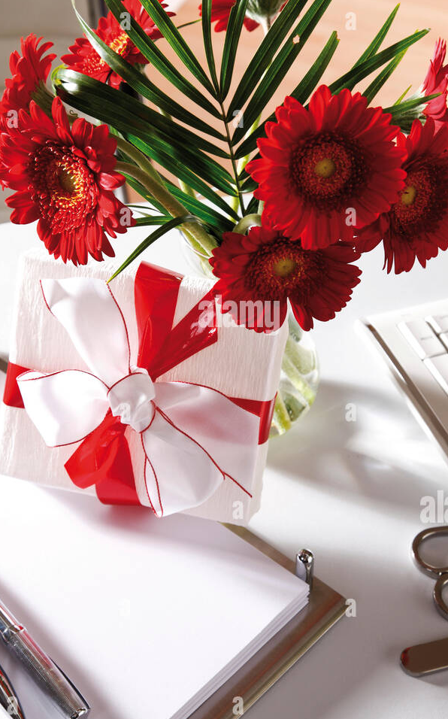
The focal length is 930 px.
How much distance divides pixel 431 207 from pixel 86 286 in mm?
236

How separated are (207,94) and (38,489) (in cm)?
193

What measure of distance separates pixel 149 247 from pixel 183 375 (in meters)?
0.33

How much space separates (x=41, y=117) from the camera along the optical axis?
0.52 m

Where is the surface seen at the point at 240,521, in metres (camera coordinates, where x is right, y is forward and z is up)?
(0.01, 0.65, -0.11)

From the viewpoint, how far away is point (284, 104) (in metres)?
0.51

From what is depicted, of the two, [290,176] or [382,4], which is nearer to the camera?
[290,176]

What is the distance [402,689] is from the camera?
59 cm

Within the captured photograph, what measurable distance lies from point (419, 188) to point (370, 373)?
30 centimetres

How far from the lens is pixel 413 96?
1.95 feet

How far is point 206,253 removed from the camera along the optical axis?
2.11ft

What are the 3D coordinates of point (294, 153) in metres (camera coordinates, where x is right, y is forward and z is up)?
(0.04, 0.50, 0.11)

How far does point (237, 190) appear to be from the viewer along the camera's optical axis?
0.60 metres

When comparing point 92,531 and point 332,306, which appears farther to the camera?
point 92,531

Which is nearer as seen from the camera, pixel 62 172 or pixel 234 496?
pixel 62 172

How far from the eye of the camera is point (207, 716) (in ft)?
1.86

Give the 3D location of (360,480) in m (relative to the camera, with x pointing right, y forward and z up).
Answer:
(0.11, 0.72, -0.09)

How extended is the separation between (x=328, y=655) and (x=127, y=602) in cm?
14

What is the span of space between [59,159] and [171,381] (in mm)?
180

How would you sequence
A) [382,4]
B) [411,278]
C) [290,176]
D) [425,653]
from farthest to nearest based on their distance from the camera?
[382,4] → [411,278] → [425,653] → [290,176]

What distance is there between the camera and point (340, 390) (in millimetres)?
798

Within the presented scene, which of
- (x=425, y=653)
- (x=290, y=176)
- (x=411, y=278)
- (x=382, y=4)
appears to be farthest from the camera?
(x=382, y=4)

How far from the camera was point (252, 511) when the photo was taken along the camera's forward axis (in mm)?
653
